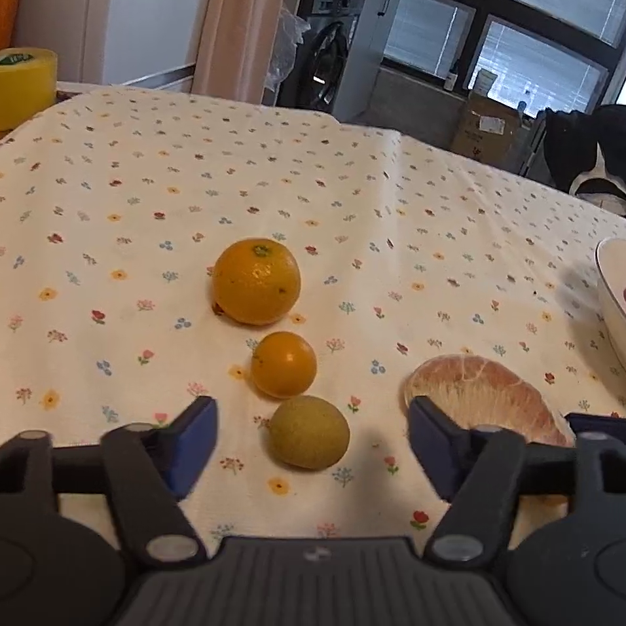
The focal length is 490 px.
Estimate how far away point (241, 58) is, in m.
1.09
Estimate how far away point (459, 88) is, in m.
2.53
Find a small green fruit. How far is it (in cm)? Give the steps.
Pixel: (309, 432)
Edges: (266, 433), (349, 433)
Size in pixels = 349 − 266 = 83 px
Real size ≈ 2.9 cm
Depth = focal length × real size / size in pixels = 490 × 2.9 / 83 = 17.1 cm
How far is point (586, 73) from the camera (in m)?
2.24
